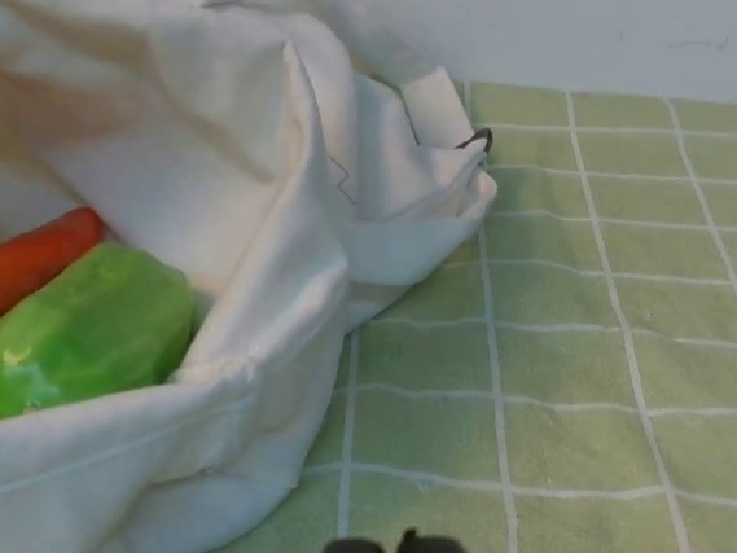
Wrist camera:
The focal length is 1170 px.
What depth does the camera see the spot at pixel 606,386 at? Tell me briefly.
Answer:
Seen from the camera, the spot at pixel 606,386 lies at a depth of 39.1 cm.
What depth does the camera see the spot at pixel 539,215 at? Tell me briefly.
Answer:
Seen from the camera, the spot at pixel 539,215 lies at a depth of 48.5 cm.
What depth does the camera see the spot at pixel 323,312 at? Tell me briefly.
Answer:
Seen from the camera, the spot at pixel 323,312 lies at a depth of 32.2 cm.
